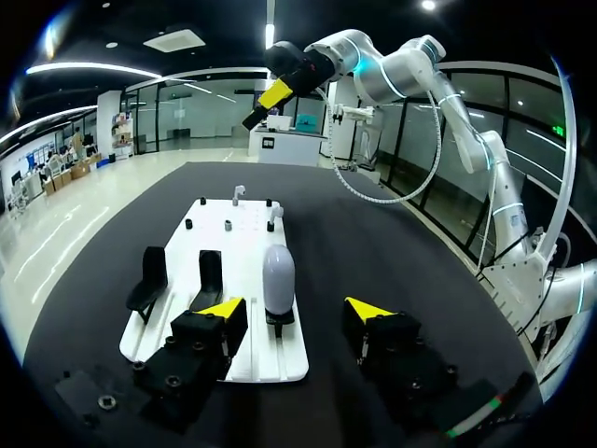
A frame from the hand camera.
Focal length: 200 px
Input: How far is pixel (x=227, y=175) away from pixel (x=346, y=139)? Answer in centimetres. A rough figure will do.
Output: ~398 cm.
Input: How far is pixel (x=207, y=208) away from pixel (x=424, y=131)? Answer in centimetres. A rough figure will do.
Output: ~327 cm.
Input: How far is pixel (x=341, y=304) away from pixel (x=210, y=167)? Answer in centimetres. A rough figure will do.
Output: ~58 cm.
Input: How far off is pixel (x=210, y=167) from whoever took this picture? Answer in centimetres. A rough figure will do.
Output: ~57 cm.
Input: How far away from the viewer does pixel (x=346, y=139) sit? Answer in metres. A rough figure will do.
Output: ~3.87 m.
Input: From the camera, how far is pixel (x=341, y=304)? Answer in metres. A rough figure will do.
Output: ~0.18 m.
